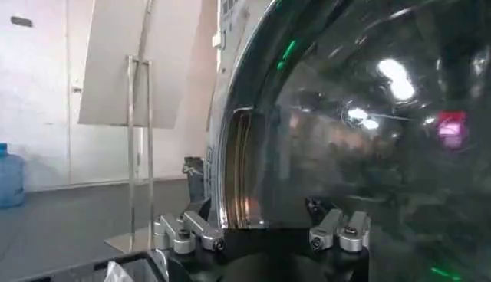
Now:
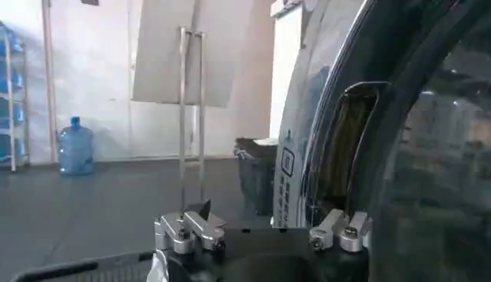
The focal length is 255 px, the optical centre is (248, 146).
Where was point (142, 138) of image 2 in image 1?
[83, 163]
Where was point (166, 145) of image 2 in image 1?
[111, 169]
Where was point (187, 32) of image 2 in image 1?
[134, 60]
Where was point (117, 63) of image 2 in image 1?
[54, 85]
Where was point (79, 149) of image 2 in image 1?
[7, 178]
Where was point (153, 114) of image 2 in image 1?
[96, 138]
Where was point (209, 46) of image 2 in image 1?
[155, 73]
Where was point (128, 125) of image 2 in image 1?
[67, 150]
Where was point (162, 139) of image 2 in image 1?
[106, 163]
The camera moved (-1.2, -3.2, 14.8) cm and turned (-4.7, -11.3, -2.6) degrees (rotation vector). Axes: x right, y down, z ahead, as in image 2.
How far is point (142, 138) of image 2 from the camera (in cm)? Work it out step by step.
Match in image 1: (83, 163)
Lens distortion: small
Without the rotation = (83, 163) rotated by (4.7, 11.3, 2.6) degrees = (147, 136)
Shift in x = 147 − 142 = 5 px, too small to triangulate
Depth ≈ 302.0 cm
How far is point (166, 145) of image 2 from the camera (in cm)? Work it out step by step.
Match in image 1: (111, 169)
Lens distortion: small
Without the rotation = (111, 169) rotated by (4.7, 11.3, 2.6) degrees = (170, 142)
Shift in x = 170 − 166 = 4 px, too small to triangulate
Depth ≈ 315.8 cm
